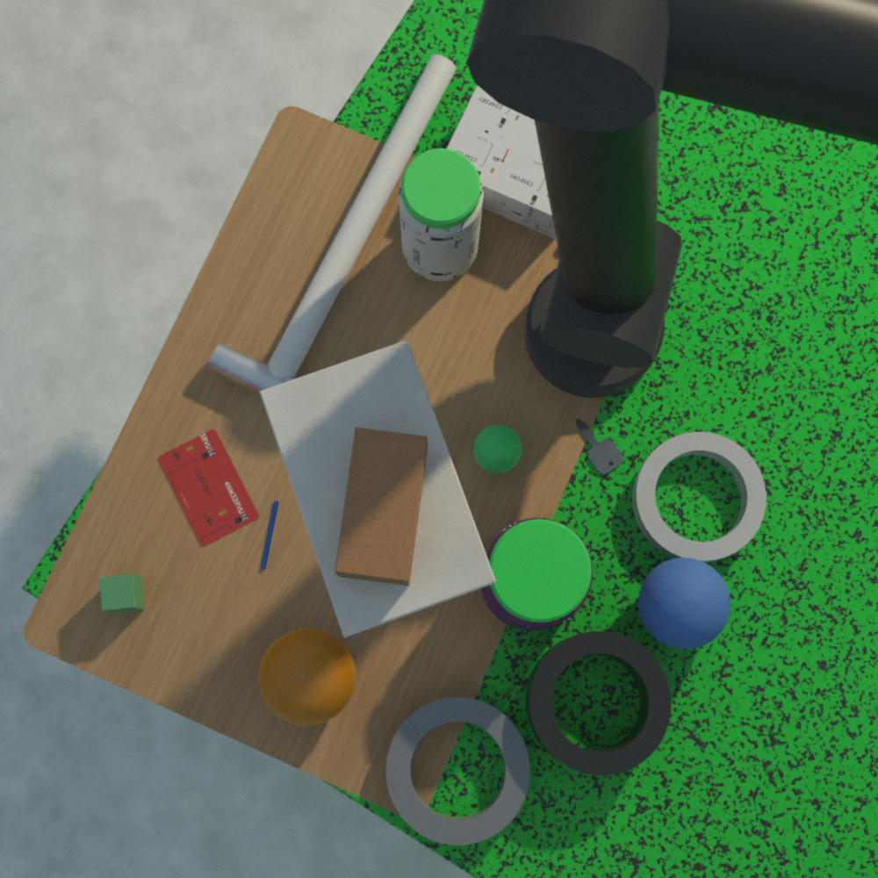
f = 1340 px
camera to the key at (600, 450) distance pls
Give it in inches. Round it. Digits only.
45

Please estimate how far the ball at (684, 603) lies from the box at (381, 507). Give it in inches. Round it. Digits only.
13

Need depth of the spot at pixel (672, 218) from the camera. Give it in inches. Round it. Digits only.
46

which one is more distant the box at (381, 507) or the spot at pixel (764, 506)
spot at pixel (764, 506)

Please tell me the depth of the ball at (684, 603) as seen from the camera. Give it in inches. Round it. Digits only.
41

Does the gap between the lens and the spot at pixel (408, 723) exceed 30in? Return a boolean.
True

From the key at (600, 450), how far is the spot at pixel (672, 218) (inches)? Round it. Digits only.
9

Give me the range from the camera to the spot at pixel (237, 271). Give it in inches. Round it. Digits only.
46

